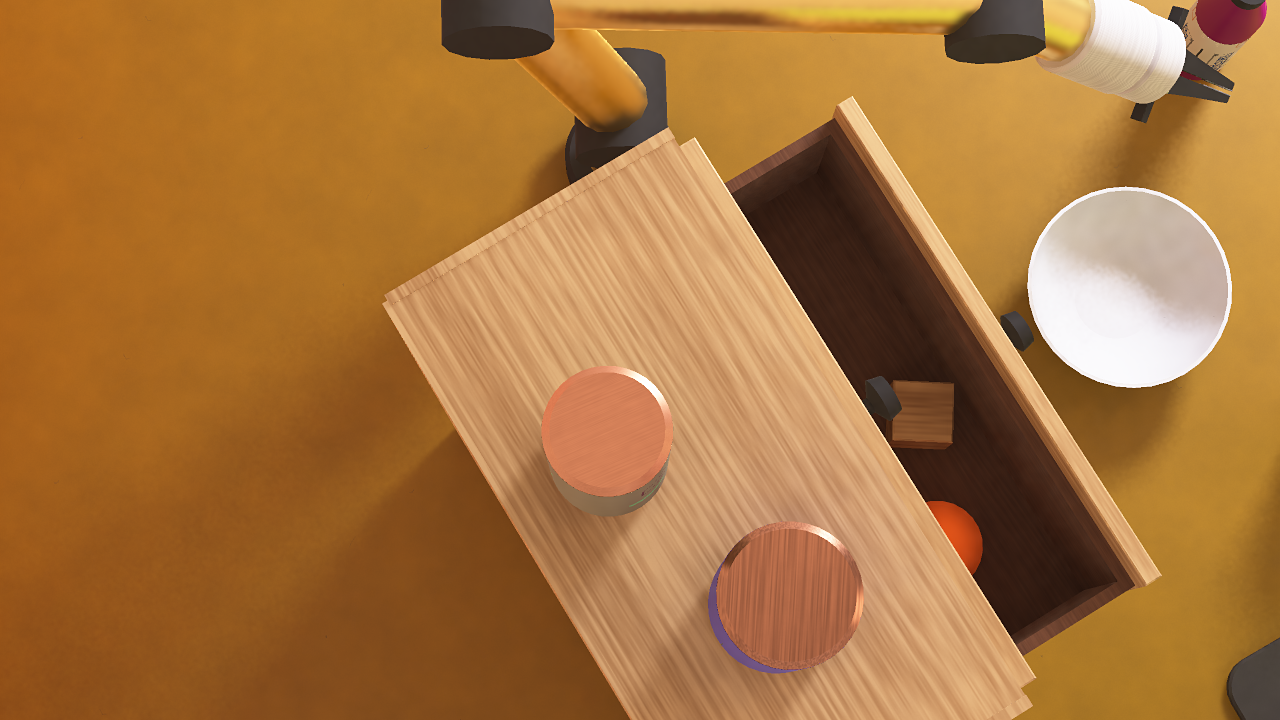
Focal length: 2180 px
What's the depth of the block at (922, 415) in this frame? Answer: 1.45 metres
Give the depth of the can at (786, 598) relative to the camera. Answer: 1.09 metres
Which is farther away in this picture, point (761, 365) or the bowl at (1129, 287)? Answer: the bowl at (1129, 287)
Length of the straight line joining the can at (786, 598) and the block at (922, 415)? Answer: 0.39 metres
Tell me how far into the scene point (726, 512) sits, measured from the camera. Answer: 1.20 metres
